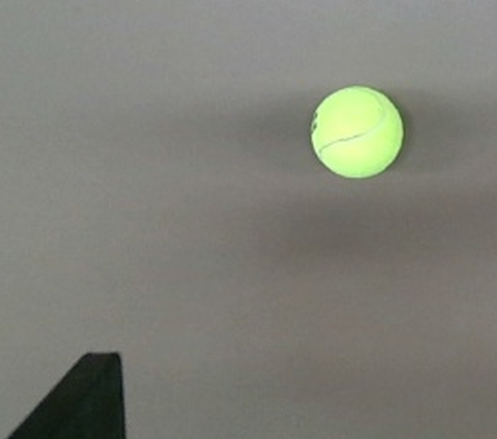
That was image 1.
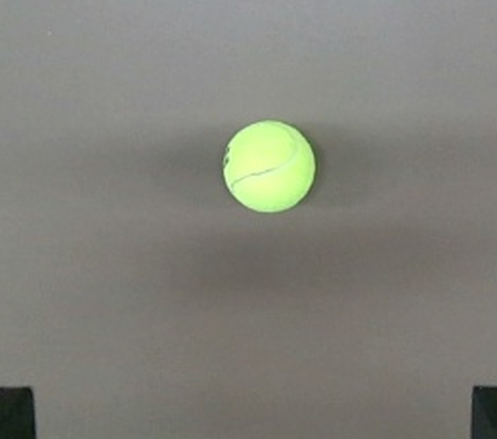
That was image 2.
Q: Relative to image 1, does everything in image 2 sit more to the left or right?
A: left
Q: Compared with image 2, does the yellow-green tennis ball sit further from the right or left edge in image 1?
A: left
